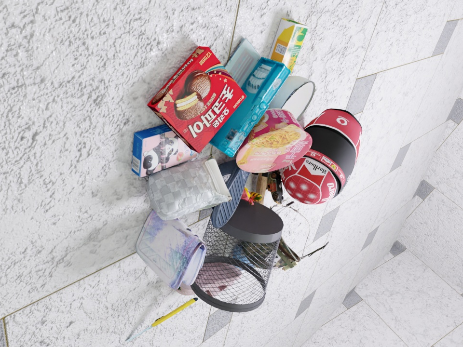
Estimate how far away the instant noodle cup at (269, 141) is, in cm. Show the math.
Endpoints: (290, 112), (245, 171)
Actual span: about 17.0 cm
Span in the image = sqrt((290 - 245)^2 + (171 - 112)^2) = 74 px
Focal length: about 440 px
Depth = focal length * actual span / span in the image = 440 * 17.0 / 74 = 101.1 cm
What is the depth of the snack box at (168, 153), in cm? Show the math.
Endpoints: (136, 174), (197, 152)
Actual span: about 13.1 cm
Span in the image = sqrt((197 - 136)^2 + (174 - 152)^2) = 65 px
Depth = focal length * actual span / span in the image = 440 * 13.1 / 65 = 88.7 cm
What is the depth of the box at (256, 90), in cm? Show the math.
Endpoints: (267, 58), (212, 145)
Actual span: about 22.0 cm
Span in the image = sqrt((267 - 212)^2 + (145 - 58)^2) = 103 px
Depth = focal length * actual span / span in the image = 440 * 22.0 / 103 = 94.0 cm
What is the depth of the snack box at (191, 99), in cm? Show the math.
Endpoints: (225, 69), (172, 130)
Actual span: about 15.6 cm
Span in the image = sqrt((225 - 172)^2 + (130 - 69)^2) = 81 px
Depth = focal length * actual span / span in the image = 440 * 15.6 / 81 = 84.7 cm
